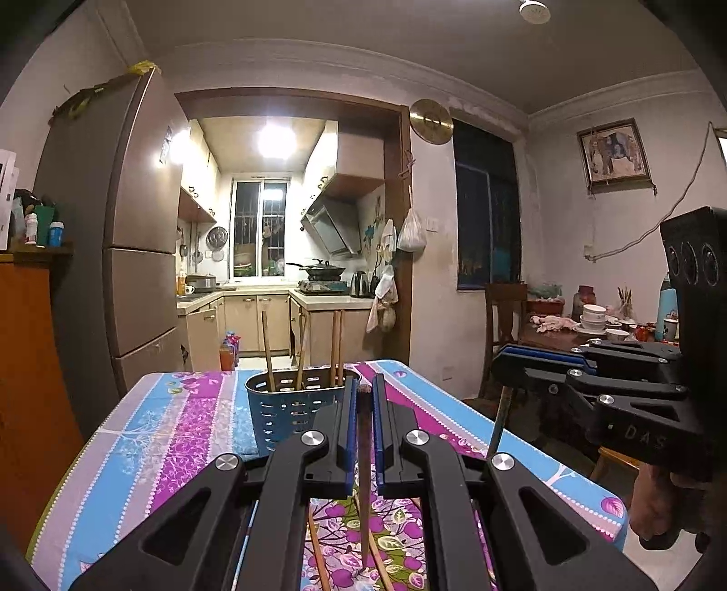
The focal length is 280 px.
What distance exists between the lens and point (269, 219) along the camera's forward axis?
3473 millimetres

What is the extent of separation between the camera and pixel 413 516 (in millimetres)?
265

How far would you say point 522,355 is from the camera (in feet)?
0.43

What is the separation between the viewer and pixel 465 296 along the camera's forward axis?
1.82 meters

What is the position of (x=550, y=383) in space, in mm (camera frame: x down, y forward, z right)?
(35, 108, 90)

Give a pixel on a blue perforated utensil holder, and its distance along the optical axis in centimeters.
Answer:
(291, 410), 31.5 centimeters

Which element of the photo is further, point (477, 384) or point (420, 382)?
point (477, 384)

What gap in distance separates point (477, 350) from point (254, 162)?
310.9cm

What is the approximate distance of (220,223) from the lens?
3140mm

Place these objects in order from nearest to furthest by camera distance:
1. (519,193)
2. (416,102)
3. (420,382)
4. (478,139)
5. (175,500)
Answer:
1. (175,500)
2. (420,382)
3. (416,102)
4. (478,139)
5. (519,193)

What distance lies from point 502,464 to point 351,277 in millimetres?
2400

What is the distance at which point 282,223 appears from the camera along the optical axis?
3.55m

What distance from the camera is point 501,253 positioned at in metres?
2.06

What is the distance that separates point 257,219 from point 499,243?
9.594 ft

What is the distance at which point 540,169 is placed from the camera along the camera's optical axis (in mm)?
1910

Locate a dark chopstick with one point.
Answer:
[364,477]

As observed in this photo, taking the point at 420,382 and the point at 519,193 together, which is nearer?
the point at 420,382

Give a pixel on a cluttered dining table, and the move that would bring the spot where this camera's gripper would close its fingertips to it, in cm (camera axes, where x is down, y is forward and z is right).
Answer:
[552, 336], offset (9.0, 94.1, 87.5)

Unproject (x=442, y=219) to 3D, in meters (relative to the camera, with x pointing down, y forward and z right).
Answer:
(-0.575, 1.685, 0.513)

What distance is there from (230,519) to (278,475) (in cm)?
1.9
